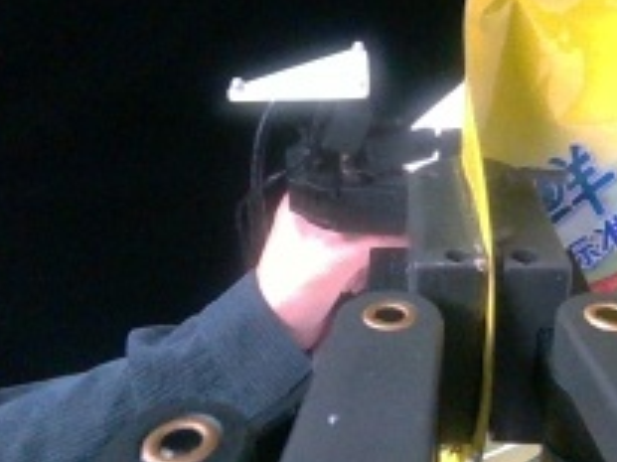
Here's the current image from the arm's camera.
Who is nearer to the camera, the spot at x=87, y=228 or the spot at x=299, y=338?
spot at x=299, y=338

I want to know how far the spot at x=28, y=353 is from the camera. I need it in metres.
1.37

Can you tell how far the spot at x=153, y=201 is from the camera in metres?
1.27

